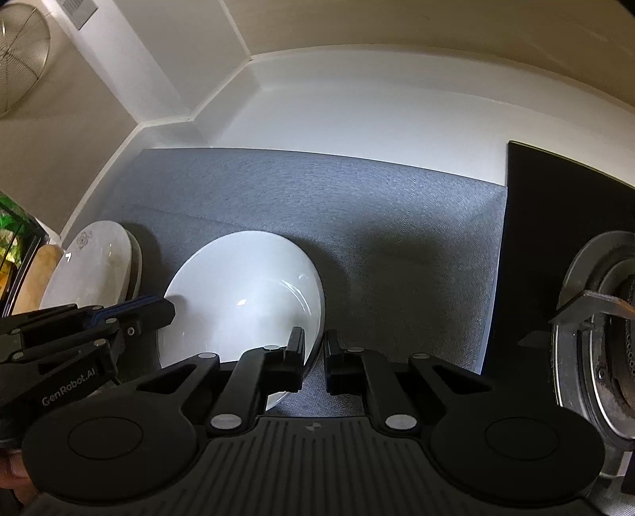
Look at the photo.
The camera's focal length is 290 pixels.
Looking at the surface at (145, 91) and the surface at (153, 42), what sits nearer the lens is the surface at (153, 42).
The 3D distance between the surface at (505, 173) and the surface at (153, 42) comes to 41 cm.
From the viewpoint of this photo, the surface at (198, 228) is 29 cm away.
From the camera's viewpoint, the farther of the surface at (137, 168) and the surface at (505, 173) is the surface at (137, 168).
